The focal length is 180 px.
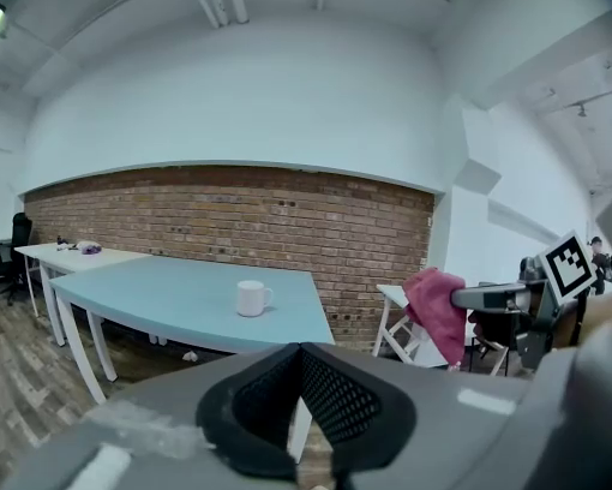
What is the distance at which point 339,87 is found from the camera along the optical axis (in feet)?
3.18

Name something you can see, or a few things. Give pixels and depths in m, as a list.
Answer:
- pink cloth (435,308): 0.231 m
- mug (253,298): 0.485 m

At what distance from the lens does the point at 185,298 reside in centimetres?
53.3

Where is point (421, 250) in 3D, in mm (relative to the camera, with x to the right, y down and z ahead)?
(858, 35, 1235)

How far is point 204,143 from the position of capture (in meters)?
0.95

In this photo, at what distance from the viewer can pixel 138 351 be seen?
95.2 centimetres

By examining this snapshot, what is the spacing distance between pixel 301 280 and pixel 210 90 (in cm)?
136.9

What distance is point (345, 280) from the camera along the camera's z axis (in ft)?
3.96

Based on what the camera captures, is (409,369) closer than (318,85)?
Yes

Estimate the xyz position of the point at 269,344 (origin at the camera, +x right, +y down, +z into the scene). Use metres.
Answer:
(-0.083, 0.231, 0.382)

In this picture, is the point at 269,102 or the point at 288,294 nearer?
the point at 288,294

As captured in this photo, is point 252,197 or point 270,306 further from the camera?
point 252,197

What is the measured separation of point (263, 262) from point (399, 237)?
3.117 feet

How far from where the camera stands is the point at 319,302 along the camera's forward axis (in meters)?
0.67

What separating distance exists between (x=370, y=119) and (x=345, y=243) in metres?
0.82

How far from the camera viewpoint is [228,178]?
109.9cm

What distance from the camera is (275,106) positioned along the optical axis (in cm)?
95.7

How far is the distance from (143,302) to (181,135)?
106.7cm
